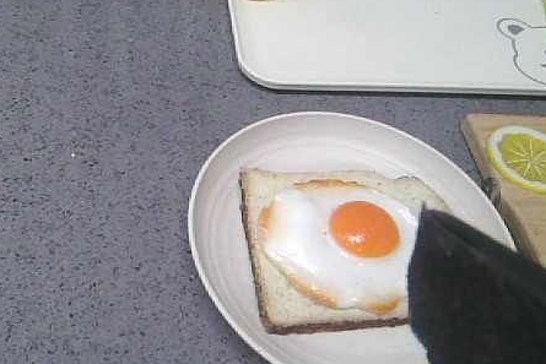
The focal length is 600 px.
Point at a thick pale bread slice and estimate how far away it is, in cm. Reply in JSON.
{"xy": [288, 311], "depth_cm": 33.4}
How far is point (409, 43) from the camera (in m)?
0.538
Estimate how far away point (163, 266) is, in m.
0.365
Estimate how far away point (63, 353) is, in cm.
32.3
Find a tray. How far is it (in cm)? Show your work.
Location: (405, 5)
Opposite edges: (228, 2), (544, 10)
Apparent size = sqrt((544 - 228)**2 + (10 - 2)**2) = 316 px
Physical size ~ 31.1 cm
Depth = focal length * physical size / apparent size = 600 * 31.1 / 316 = 59.1 cm
